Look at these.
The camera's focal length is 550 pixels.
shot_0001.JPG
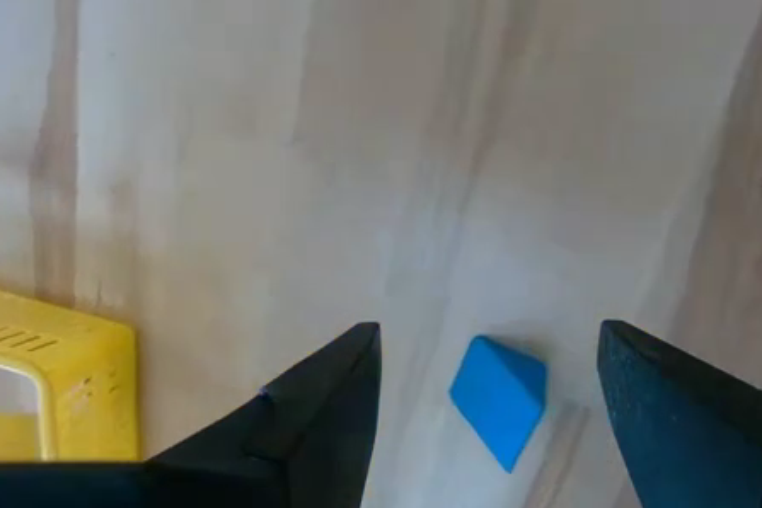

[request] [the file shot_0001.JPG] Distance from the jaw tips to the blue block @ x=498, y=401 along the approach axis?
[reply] 2.7 in along the approach axis.
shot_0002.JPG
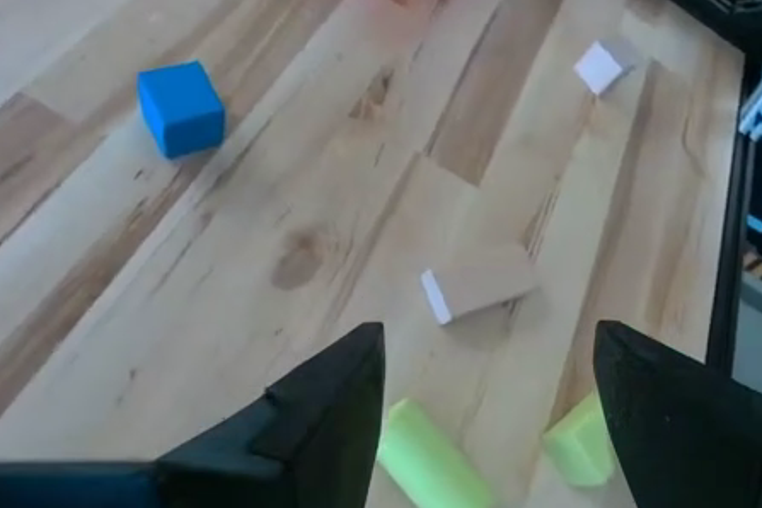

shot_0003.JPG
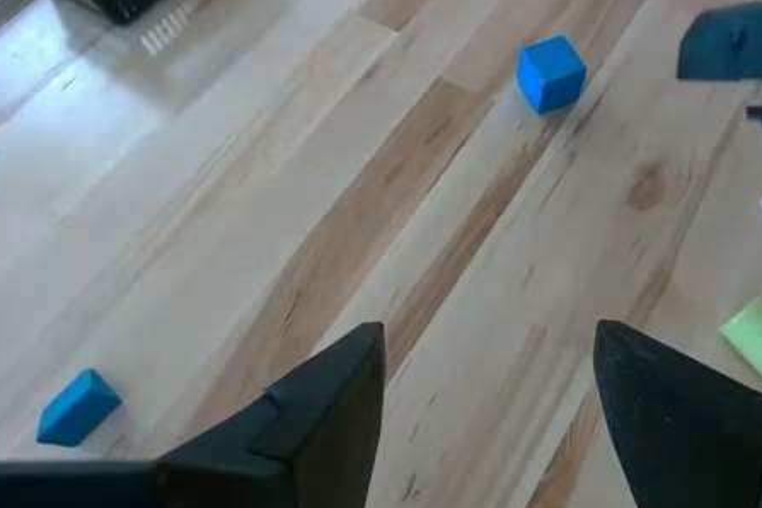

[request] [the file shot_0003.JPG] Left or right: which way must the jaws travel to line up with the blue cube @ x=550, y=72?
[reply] Right, I think.
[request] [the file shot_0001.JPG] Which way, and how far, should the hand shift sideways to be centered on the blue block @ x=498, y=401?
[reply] 0.3 in to the right, more or less.
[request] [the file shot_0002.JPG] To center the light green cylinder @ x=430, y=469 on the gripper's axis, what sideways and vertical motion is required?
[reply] Jog 0.7 in to the left and 4.6 in down.
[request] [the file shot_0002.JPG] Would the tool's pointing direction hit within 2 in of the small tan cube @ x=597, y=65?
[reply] No
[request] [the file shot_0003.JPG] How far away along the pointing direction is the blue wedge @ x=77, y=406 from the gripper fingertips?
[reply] About 4.9 in, forward only.
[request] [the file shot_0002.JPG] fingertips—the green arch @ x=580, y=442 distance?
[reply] The fingertips are 7.2 in from the green arch @ x=580, y=442.
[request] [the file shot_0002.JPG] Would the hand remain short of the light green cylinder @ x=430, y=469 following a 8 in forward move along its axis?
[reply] No
